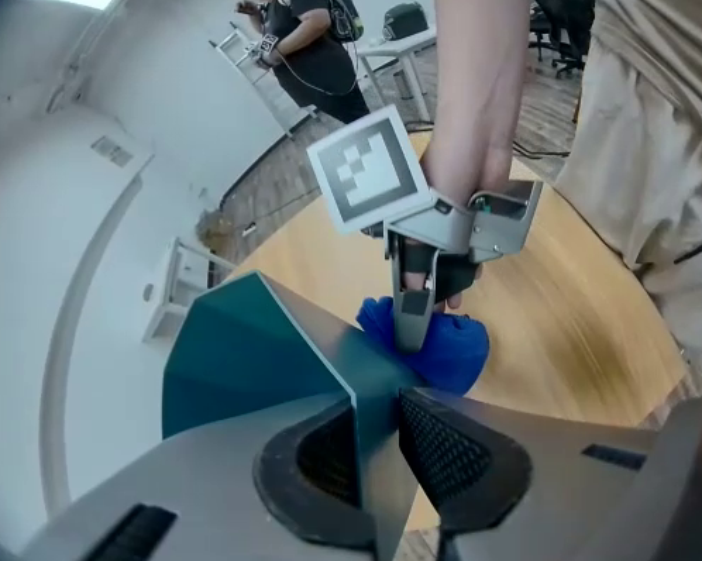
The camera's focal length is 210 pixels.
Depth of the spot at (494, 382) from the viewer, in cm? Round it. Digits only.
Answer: 27
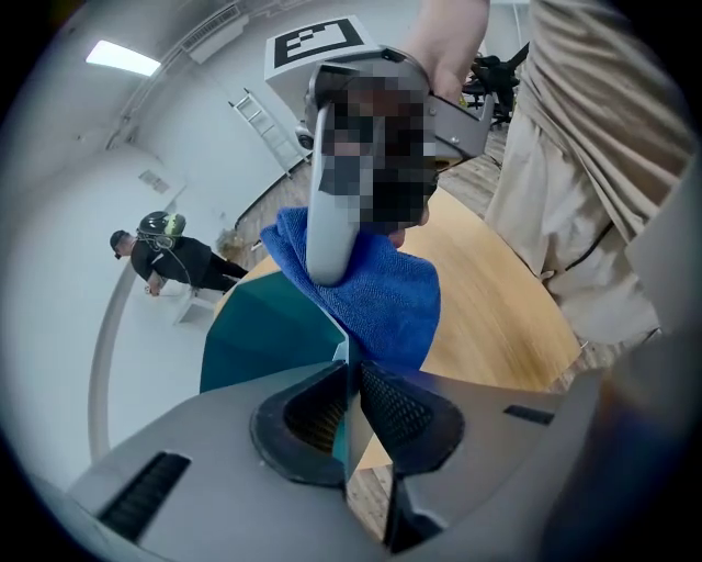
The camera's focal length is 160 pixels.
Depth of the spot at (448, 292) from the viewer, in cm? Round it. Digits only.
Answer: 36
